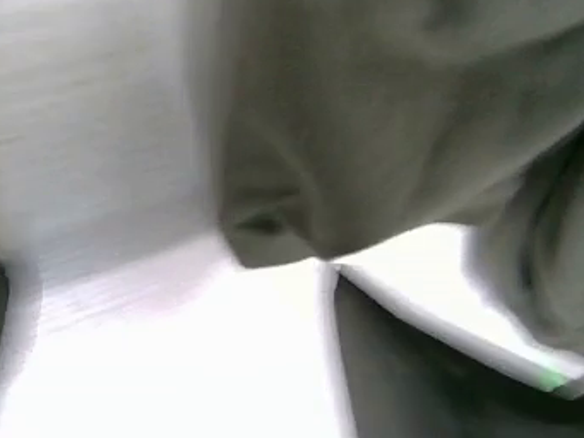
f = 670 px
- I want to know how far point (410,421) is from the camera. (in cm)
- 9.9 centimeters.
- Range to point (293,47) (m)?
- 0.128 meters.
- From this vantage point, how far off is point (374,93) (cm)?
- 13.9 centimeters.
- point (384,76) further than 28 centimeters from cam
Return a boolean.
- False
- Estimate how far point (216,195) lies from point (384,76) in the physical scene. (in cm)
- 4.8 centimeters.
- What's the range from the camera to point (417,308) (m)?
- 0.263 meters.
